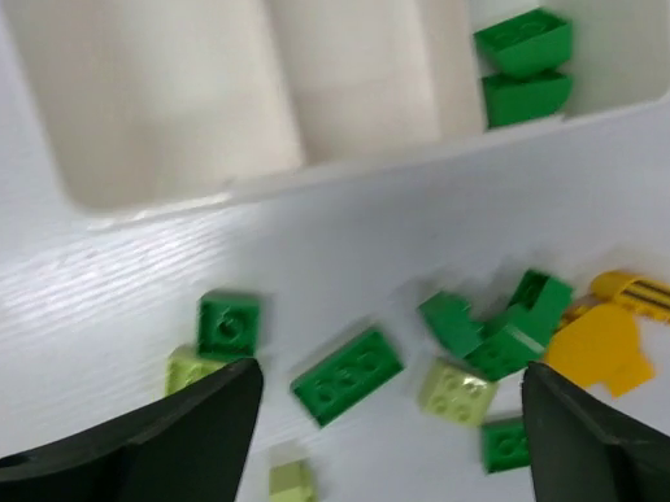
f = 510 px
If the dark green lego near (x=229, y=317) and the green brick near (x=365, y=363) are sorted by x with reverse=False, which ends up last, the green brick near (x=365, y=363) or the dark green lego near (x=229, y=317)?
the green brick

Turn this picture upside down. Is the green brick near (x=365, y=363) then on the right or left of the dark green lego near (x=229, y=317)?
left

